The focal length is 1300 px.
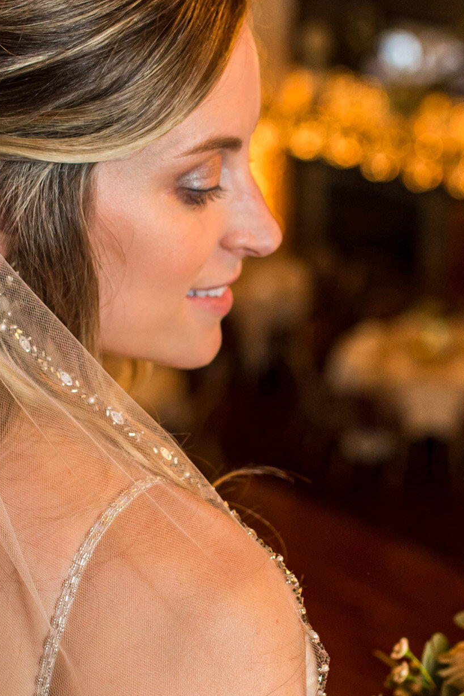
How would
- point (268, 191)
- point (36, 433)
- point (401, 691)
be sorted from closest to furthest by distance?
point (36, 433) < point (401, 691) < point (268, 191)

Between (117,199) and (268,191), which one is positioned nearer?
(117,199)

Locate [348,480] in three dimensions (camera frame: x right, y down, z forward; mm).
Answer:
(662, 751, 7344)

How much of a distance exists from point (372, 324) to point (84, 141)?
6605 mm

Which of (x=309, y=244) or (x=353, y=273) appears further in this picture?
(x=309, y=244)

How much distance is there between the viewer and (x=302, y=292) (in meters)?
8.91

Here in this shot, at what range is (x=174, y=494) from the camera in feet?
3.14

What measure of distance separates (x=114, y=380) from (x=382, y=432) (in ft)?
20.5

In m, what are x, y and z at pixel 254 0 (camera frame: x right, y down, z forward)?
(0.02, -0.31, 1.21)

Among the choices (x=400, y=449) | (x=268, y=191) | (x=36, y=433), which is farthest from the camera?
(x=268, y=191)

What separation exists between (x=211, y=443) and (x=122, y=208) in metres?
6.76

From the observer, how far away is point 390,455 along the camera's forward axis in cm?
745

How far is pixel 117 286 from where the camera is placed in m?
1.15

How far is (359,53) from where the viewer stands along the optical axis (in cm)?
1041

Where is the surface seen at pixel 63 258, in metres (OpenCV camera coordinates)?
(-0.14, -0.07, 1.10)

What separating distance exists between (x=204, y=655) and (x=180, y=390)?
683 centimetres

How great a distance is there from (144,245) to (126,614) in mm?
358

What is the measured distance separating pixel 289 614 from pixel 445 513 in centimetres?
607

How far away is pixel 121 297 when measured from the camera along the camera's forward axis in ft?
3.79

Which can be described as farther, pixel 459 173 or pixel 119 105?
pixel 459 173

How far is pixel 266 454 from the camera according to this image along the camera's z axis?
7.71 metres

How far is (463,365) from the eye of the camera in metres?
7.07

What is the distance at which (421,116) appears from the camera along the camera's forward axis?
9630mm
